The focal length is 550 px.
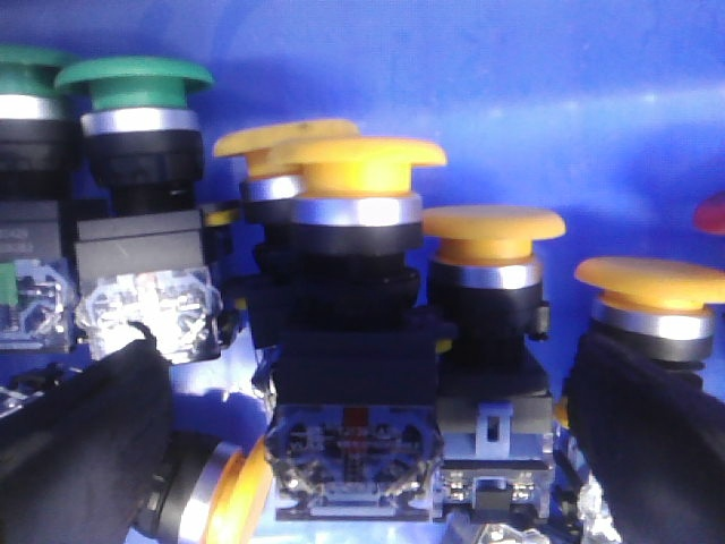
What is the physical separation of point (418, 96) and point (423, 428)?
9.6 cm

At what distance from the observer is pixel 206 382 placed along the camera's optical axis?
168 millimetres

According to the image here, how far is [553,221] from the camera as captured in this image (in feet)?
0.436

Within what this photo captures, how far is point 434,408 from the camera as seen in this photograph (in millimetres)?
115

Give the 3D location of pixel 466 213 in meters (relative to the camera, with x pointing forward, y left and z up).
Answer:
(0.136, -0.025, 0.008)

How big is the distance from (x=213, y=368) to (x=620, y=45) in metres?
0.152

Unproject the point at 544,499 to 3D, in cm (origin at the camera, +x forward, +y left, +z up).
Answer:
(14.5, -4.7, -6.5)

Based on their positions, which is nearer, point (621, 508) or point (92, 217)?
point (621, 508)

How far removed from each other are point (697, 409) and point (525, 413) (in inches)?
2.57

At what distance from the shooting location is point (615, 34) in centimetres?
16.1

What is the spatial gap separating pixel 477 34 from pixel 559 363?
0.328 ft

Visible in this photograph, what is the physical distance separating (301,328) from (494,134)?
0.087 meters

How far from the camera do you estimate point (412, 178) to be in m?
0.166

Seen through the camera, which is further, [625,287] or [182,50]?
[182,50]

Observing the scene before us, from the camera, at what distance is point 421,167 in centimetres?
16.6

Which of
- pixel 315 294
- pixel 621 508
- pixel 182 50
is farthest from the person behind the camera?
pixel 182 50

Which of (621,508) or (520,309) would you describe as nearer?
(621,508)

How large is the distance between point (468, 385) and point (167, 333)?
77mm

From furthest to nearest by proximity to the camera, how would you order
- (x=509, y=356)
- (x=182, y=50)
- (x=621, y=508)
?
(x=182, y=50)
(x=509, y=356)
(x=621, y=508)

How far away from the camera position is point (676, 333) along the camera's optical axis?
5.39 inches

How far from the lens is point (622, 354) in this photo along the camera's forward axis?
9.1 centimetres

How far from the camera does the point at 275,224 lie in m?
0.141

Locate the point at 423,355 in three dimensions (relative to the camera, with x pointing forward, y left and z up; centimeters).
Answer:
(11.4, -1.2, -2.2)
